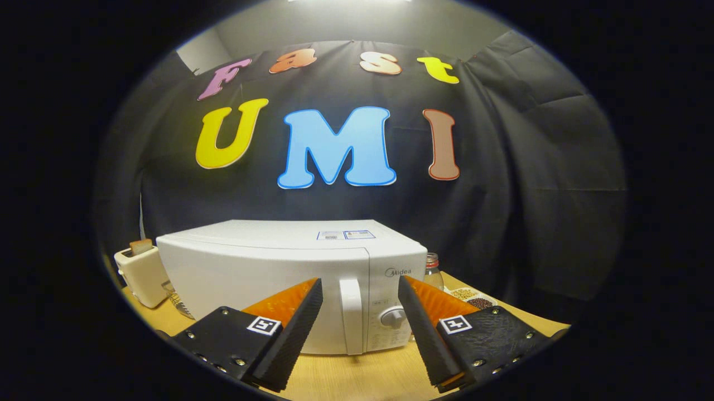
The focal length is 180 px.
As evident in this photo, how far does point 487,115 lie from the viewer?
21.77 inches

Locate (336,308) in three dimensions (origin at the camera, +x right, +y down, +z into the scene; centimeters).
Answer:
(-3.0, 13.4, 18.1)

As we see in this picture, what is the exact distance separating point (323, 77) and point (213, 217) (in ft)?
2.34

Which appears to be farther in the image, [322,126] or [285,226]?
[322,126]

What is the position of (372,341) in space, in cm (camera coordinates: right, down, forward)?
(1.6, 22.1, 19.4)

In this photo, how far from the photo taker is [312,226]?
1.148ft

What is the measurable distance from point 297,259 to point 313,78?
2.391ft

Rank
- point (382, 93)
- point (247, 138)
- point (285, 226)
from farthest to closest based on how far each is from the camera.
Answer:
1. point (382, 93)
2. point (247, 138)
3. point (285, 226)

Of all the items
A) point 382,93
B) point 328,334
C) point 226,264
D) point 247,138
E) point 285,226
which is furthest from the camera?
point 382,93

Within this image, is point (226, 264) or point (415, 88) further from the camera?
point (415, 88)

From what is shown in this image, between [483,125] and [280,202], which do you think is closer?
[280,202]

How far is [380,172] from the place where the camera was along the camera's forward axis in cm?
51.5

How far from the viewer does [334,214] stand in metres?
0.51

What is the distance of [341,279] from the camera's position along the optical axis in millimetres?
181

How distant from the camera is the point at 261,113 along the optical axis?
1.593 feet

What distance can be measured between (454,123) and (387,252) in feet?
2.10

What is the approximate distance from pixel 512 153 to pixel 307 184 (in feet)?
2.58

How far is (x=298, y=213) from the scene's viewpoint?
505 mm

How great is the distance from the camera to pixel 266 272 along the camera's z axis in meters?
0.17

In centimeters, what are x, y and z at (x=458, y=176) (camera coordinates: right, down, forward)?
(32.9, -12.2, 55.7)

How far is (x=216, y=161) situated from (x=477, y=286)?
1.12 metres

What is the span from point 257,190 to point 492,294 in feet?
3.36

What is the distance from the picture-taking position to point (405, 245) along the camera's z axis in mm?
208
